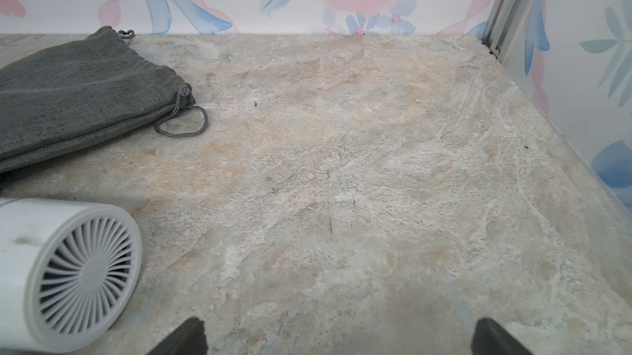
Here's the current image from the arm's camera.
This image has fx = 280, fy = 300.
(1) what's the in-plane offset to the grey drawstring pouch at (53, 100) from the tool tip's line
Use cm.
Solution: left 27.2 centimeters / up 2.7 centimeters
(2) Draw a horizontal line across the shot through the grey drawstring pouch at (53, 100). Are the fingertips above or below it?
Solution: below
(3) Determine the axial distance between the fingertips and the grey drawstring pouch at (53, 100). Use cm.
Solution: approximately 19.8 centimeters
